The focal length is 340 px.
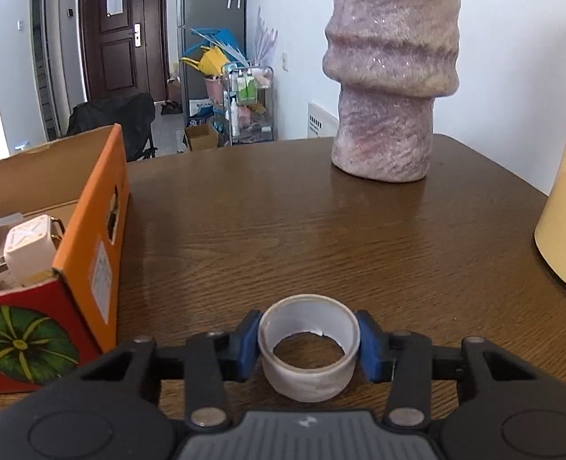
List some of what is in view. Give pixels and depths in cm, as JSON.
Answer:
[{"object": "tape roll", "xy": [308, 353], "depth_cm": 15.5}]

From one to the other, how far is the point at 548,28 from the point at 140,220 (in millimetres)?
566

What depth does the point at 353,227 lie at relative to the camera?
0.855ft

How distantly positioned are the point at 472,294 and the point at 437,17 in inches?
8.92

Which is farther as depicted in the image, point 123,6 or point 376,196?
point 123,6

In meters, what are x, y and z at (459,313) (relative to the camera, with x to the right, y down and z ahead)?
(0.106, 0.051, 0.181)

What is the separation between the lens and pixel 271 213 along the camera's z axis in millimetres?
279

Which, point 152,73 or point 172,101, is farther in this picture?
point 152,73

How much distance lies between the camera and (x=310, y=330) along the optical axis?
0.165 m

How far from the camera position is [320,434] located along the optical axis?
0.050 meters

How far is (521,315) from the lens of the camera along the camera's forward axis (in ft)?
0.571

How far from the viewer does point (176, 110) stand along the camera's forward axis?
3337mm

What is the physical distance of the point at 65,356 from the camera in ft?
0.411

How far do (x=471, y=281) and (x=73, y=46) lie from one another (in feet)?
15.209

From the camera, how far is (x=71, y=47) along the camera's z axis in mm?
3059

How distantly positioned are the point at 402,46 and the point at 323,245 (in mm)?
178

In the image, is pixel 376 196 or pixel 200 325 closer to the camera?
pixel 200 325

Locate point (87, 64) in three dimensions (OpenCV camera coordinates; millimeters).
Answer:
(-2577, -2136, 3460)
